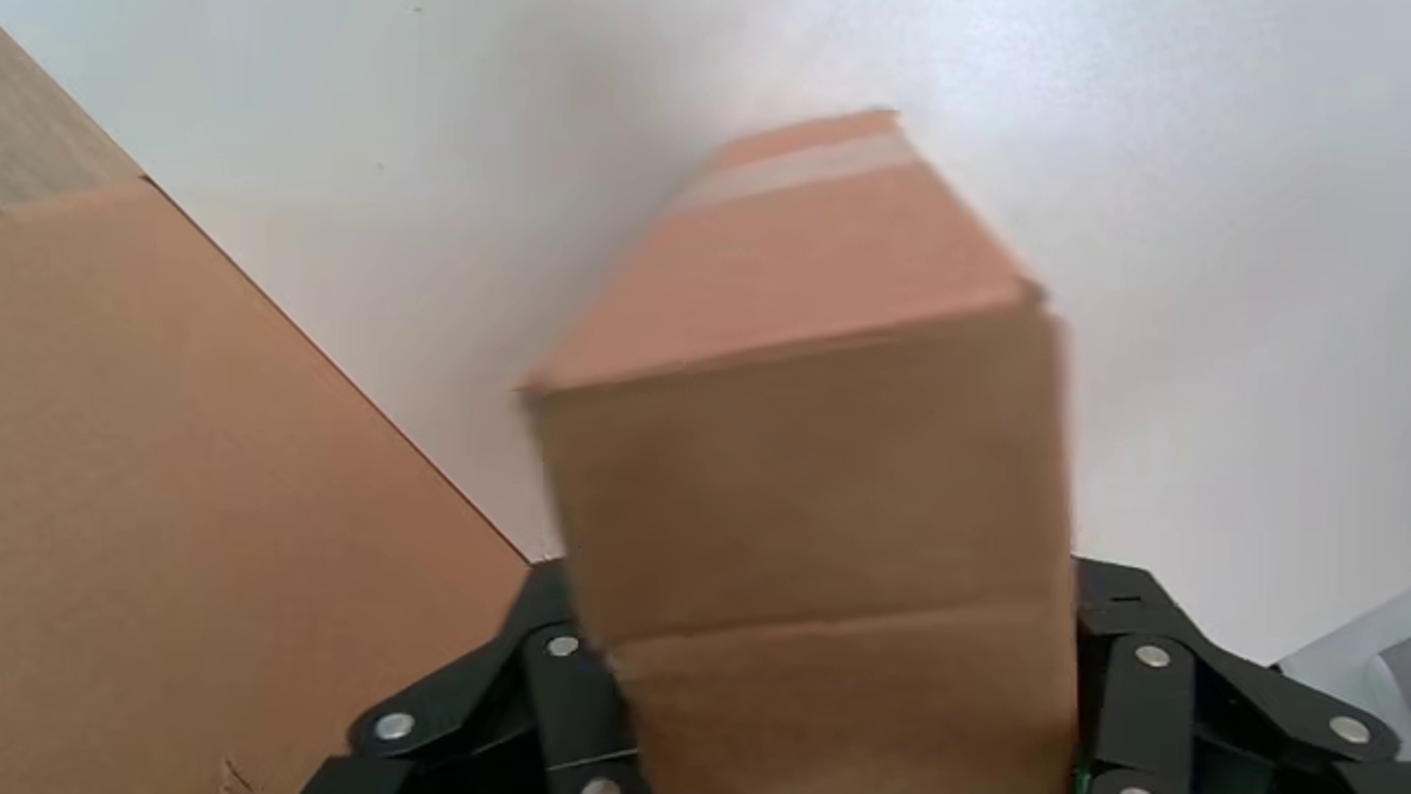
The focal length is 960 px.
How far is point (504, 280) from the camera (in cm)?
33.5
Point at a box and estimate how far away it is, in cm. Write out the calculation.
Location: (904, 627)
Opposite edges: (568, 550), (1067, 525)
Size in pixels = √((1067 − 568)² + (550 − 525)²) = 500 px
True size ≈ 5.4 cm
Depth = focal length × true size / size in pixels = 960 × 5.4 / 500 = 10.4 cm
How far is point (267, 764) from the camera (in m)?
0.225
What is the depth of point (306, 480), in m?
0.297
